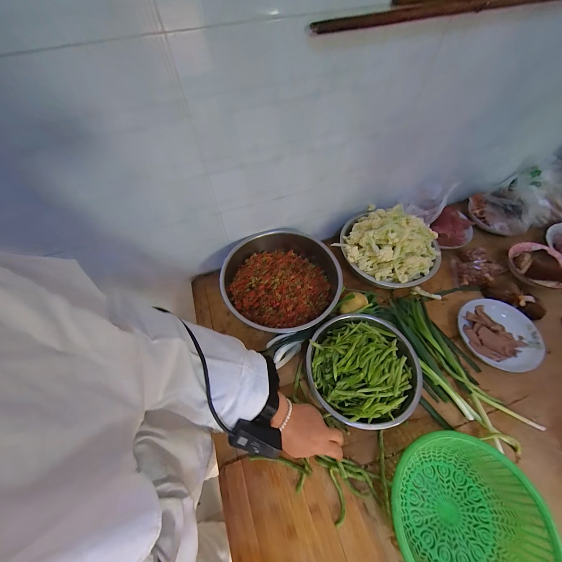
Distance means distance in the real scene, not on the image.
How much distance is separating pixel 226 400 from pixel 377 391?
0.291m

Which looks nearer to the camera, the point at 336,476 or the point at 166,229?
the point at 336,476

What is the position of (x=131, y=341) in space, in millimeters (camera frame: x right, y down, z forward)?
(-130, 53, 213)

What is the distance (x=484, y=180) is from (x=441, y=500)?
0.894 metres

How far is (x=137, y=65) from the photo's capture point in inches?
15.80

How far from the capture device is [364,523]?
0.411 m

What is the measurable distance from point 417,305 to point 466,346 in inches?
5.41

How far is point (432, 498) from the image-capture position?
1.445ft

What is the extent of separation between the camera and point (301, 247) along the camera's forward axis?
713mm

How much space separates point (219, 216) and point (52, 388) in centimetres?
48.3

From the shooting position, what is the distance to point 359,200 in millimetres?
706

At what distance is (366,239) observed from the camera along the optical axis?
60.4 cm

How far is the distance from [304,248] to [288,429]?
0.464 meters

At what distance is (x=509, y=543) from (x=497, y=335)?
1.190 feet

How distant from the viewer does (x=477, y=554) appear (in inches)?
15.90

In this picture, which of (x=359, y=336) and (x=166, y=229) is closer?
(x=359, y=336)

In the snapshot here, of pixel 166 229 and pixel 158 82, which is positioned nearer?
pixel 158 82

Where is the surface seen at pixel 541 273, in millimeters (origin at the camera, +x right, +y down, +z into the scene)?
(682, -19, 645)

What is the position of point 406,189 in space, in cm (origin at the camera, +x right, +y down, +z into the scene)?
(37.6, -27.6, 74.1)

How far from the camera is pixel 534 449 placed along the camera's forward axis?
0.478 m

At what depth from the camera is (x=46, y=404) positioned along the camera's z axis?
141mm
